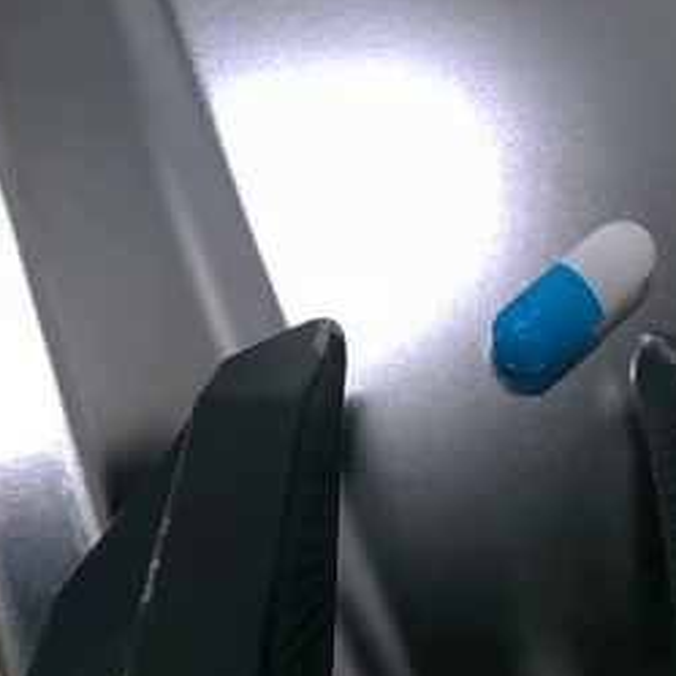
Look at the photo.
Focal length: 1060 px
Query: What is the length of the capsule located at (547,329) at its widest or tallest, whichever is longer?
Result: 2.3 centimeters.
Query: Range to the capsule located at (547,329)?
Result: 10.9 centimeters.
